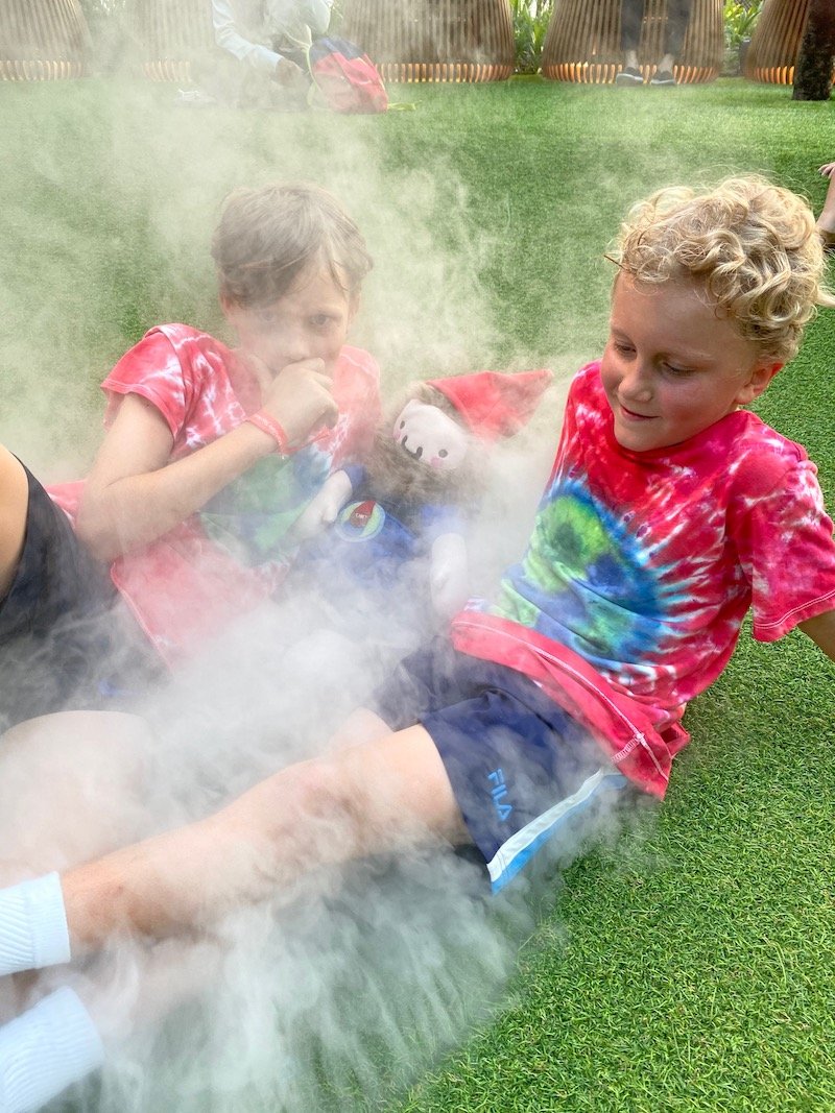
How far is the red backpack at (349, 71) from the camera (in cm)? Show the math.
Opposite edges: (324, 37), (374, 114)
True size ~ 24.2 cm
Apparent size = sqrt((374 - 324)**2 + (114 - 37)**2) = 92 px
Focal length ~ 990 px
Distance = focal length * true size / apparent size = 990 * 24.2 / 92 = 260.4 cm
